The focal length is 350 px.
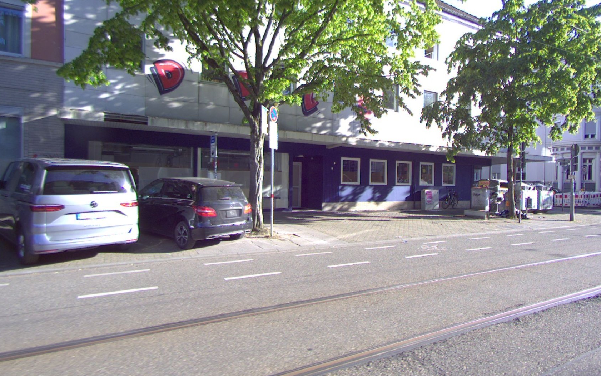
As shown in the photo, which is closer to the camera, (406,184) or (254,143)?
(254,143)

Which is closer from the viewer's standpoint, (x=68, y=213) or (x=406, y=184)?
(x=68, y=213)

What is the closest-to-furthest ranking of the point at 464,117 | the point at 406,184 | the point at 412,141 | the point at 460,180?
the point at 464,117
the point at 412,141
the point at 406,184
the point at 460,180

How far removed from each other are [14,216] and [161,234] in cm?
296

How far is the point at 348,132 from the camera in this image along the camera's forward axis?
17507 mm

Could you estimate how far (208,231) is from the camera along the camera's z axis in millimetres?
8113

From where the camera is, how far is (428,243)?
873 cm

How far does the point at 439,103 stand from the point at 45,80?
1470cm

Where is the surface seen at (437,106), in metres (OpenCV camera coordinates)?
(5.93, -3.40, 14.92)

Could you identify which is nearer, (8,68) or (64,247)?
(64,247)

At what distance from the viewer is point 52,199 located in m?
6.42

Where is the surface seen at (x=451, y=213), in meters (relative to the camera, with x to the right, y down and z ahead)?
(7.11, 1.12, 16.21)

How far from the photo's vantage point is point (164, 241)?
837 cm

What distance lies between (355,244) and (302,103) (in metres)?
9.37

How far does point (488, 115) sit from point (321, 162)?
7773 mm

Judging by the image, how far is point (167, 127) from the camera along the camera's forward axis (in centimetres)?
1364

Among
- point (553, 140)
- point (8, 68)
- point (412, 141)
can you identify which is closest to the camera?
point (8, 68)

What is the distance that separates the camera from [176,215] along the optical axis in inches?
338

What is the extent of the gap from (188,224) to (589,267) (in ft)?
26.3

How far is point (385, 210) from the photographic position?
16.5m

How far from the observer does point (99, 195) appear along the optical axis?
6918mm

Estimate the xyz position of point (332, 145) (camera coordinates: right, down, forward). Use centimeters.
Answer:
(158, -199, 1714)

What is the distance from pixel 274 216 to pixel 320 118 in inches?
231
